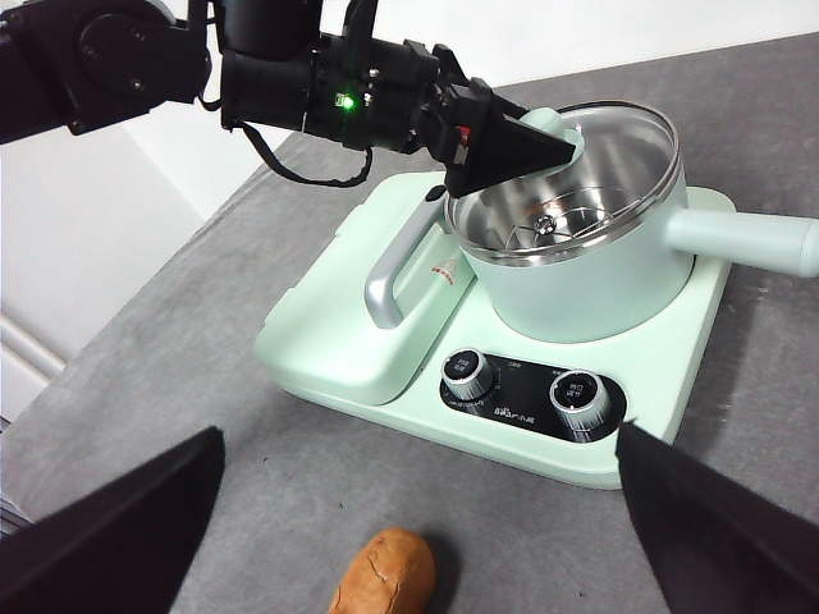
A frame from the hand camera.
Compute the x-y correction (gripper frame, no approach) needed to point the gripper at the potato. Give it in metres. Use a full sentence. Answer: Move 0.020 m left and 0.212 m down to align with the potato.
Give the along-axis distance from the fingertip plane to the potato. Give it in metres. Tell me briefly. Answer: 0.165 m from the fingertips.
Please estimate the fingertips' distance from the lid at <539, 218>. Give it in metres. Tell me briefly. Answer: I estimate 0.328 m.
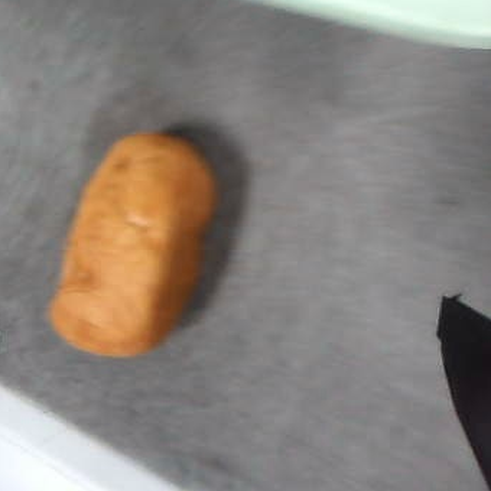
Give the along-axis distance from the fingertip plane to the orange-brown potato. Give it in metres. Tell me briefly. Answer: 0.115 m from the fingertips.
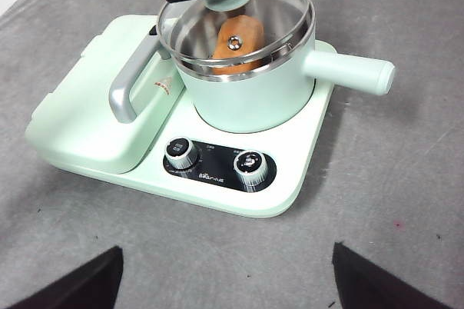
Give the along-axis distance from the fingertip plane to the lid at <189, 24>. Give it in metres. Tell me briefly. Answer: 0.316 m from the fingertips.
